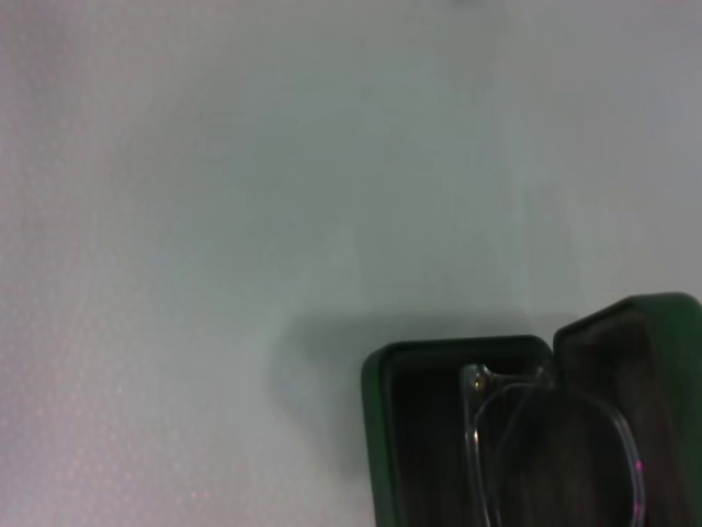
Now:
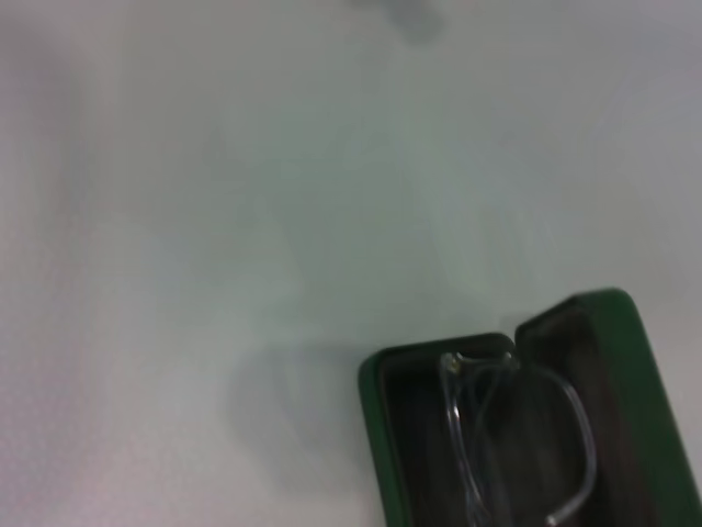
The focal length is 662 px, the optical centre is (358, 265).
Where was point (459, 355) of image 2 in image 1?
[484, 368]
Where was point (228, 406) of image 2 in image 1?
[212, 410]
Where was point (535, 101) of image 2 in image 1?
[594, 75]
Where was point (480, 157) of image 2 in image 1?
[525, 137]
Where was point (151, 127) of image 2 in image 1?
[145, 88]
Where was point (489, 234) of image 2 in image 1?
[530, 225]
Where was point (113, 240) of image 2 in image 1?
[92, 214]
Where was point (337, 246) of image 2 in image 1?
[351, 232]
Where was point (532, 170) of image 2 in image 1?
[585, 154]
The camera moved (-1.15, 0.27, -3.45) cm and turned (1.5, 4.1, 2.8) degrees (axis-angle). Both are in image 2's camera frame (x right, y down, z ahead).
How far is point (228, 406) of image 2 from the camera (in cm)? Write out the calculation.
In image 1: (212, 410)
Lens distortion: small
Corrected for the turn = (212, 410) rotated by (-1.5, -4.1, -2.8) degrees = (168, 439)
Disparity in x = 168 − 228 = -60 px
Pixels from centre = 168 − 358 = -190 px
Depth = (focal length × move right − pixels from centre × move ahead) / disparity = (662 × (-1.15) − (-190) × (-3.45)) / (-60) = (-761.3 − 655.5) / (-60) = -1416.8 / (-60) = 23.6 cm
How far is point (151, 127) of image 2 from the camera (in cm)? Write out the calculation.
In image 1: (145, 88)
Lens distortion: small
Corrected for the turn = (145, 88) rotated by (-1.5, -4.1, -2.8) degrees = (85, 114)
Disparity in x = 85 − 151 = -66 px
Pixels from centre = 85 − 358 = -273 px
Depth = (focal length × move right − pixels from centre × move ahead) / disparity = (662 × (-1.15) − (-273) × (-3.45)) / (-66) = (-761.3 − 941.85) / (-66) = -1703.15 / (-66) = 25.8 cm
